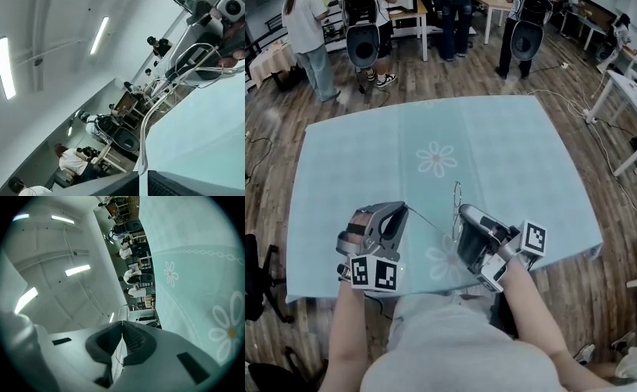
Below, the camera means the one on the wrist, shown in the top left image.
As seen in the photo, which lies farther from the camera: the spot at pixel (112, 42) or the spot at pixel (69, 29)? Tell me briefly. My answer is the spot at pixel (112, 42).
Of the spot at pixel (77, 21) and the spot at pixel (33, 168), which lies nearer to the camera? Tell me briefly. Pretty sure it's the spot at pixel (77, 21).
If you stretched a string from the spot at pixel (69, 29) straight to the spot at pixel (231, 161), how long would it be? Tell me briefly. Somewhere around 4.29 m.
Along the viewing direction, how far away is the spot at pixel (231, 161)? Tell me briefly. About 0.22 m.
